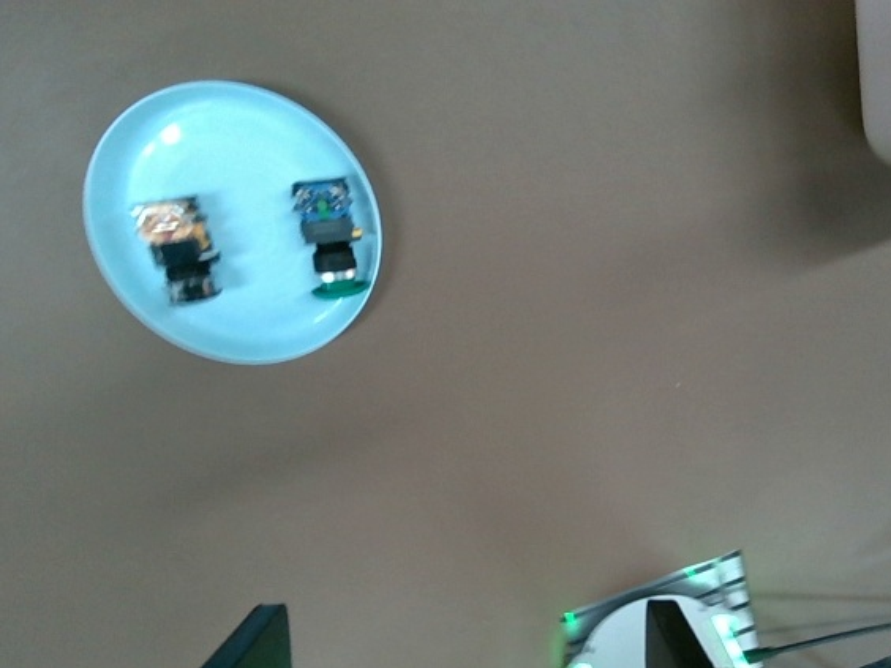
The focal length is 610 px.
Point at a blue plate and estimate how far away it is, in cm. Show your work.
Location: (233, 223)
Edges: (136, 318), (327, 127)
Span in the image = sqrt((327 - 136)^2 + (318 - 127)^2) = 270 px
True span: about 18.7 cm
Distance from the camera = focal length * true span / span in the image = 610 * 18.7 / 270 = 42.2 cm
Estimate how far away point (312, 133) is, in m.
0.397
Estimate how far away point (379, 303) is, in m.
0.459
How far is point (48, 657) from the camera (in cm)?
54.7
